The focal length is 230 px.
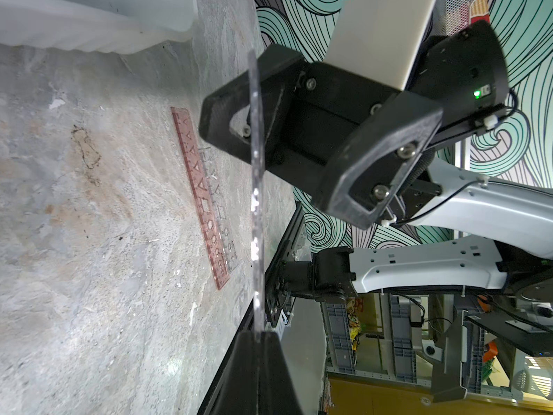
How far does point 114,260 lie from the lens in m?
0.170

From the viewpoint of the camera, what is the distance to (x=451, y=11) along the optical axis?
0.487 m

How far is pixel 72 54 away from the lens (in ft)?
0.518

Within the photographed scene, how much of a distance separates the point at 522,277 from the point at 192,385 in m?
0.432

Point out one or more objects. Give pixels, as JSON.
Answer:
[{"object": "clear straight ruler", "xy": [255, 200]}]

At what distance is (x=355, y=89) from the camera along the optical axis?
0.141 m

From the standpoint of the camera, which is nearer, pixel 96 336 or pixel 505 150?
pixel 96 336

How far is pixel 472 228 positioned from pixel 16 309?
0.407 meters

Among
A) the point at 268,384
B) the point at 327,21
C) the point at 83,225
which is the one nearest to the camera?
the point at 268,384

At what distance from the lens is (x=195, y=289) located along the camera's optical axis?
0.828 feet

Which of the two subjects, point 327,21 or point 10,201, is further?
point 327,21

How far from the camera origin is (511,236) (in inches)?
11.60

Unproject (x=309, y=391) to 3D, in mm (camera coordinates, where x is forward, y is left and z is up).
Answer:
(634, -85, -465)

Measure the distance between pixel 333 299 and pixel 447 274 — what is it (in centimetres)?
18.0

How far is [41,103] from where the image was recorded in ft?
0.448

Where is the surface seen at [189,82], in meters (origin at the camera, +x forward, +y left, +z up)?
(0.285, 0.109, 0.145)

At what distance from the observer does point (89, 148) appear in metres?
0.161

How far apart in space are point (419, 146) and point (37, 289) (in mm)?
225
